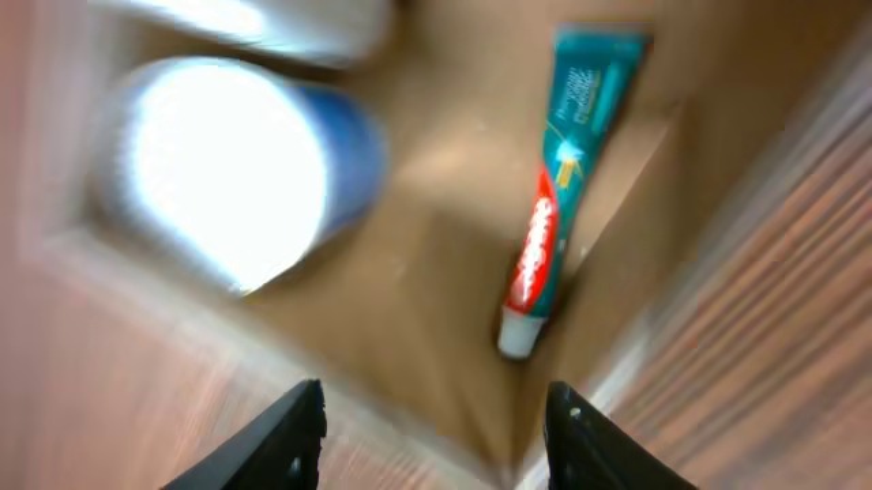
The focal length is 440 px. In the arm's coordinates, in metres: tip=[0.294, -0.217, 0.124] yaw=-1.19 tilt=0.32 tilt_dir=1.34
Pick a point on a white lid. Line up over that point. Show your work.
White lid: pixel (233, 169)
Going straight down, the gripper lands at: (506, 245)
Offset right in the image ≈ -0.086 m
Offset up in the image ≈ 0.042 m
Image right, in the arm's axes = (cos(yaw), sin(yaw)) = (cos(-1.19), sin(-1.19)) = (0.372, -0.928)
Image up, in the arm's axes = (-sin(yaw), cos(yaw)) = (0.928, 0.372)
Move = offset right × image right + offset up × image up = -0.086 × (0.372, -0.928) + 0.042 × (0.928, 0.372) = (0.007, 0.095) m
Goal = tip + move = (0.294, -0.217) + (0.007, 0.095) = (0.301, -0.122) m
Length of the move = √(0.007² + 0.095²) = 0.095 m
Already lined up (within 0.02 m)? 0.095 ≥ 0.02, so no
